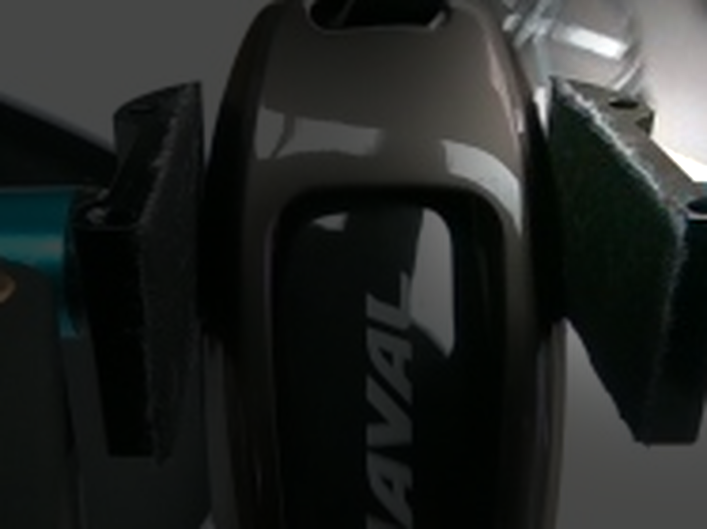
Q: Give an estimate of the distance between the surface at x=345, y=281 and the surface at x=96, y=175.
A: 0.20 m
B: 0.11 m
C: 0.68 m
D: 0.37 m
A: A
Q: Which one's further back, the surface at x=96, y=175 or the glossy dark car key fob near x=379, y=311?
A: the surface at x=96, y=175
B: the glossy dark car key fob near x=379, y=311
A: A
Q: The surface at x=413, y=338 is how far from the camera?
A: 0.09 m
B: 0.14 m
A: A
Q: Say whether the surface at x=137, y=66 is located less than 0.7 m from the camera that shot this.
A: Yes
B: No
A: A
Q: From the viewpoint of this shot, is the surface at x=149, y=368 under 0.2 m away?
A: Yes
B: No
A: A
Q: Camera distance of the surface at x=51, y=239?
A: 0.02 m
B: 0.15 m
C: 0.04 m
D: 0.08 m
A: D
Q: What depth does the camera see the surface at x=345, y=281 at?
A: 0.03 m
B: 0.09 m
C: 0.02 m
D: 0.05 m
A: B
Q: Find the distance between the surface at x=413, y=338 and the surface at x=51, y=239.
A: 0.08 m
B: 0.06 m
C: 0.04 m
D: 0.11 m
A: C
